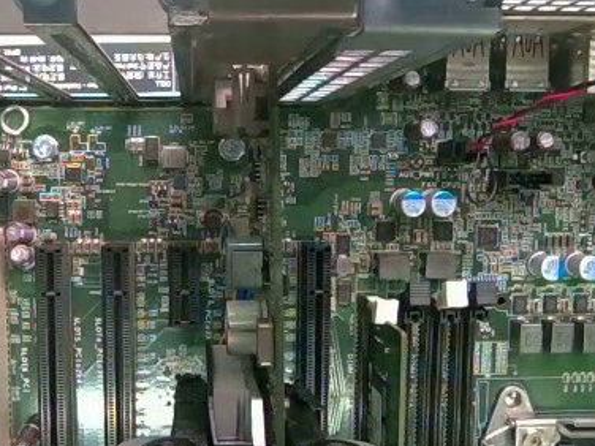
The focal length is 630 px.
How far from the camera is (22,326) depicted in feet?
0.62

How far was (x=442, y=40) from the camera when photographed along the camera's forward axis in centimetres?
9.6

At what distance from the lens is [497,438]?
217 mm

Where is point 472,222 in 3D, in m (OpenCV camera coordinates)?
(0.056, 0.000, 0.210)

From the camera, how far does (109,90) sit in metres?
0.16

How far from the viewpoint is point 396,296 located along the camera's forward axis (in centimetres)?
20.4

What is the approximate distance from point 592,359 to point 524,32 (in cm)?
11.1

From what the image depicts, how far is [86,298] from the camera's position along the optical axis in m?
0.19

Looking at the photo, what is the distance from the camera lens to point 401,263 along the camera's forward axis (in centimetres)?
20.4

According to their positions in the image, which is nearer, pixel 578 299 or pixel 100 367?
pixel 100 367

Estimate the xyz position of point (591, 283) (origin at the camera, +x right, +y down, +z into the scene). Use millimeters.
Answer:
(95, 20, 218)

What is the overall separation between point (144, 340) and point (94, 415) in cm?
2.9

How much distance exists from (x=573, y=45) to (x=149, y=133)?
4.98 inches

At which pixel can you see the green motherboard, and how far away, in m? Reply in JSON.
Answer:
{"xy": [133, 160], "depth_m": 0.191}

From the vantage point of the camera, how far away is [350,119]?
0.20 meters

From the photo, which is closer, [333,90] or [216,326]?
[333,90]

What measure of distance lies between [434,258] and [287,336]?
53mm

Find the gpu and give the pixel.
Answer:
(244, 298)

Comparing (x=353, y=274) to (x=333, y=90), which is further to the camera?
(x=353, y=274)
